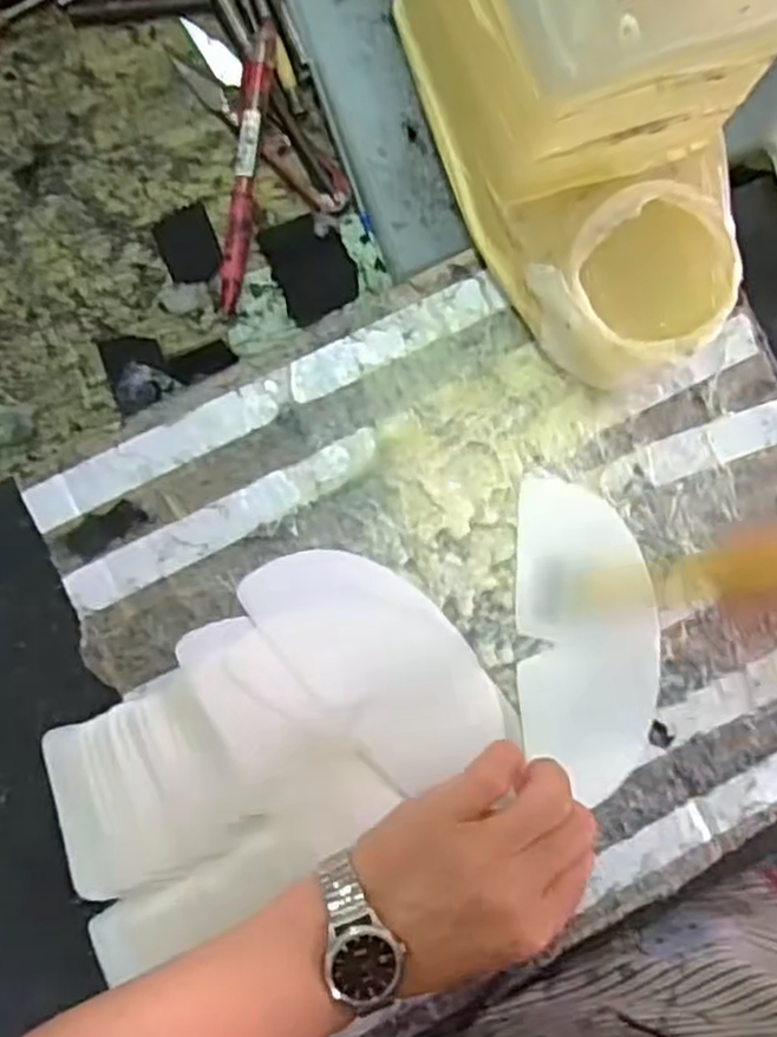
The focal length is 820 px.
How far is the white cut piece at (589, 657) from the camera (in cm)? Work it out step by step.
Edges: (587, 489), (587, 805)
Real size ~ 14.5 cm
Size in pixels = 805 - 489 = 316 px
Depth = focal length * real size / size in pixels = 820 * 14.5 / 316 = 37.6 cm
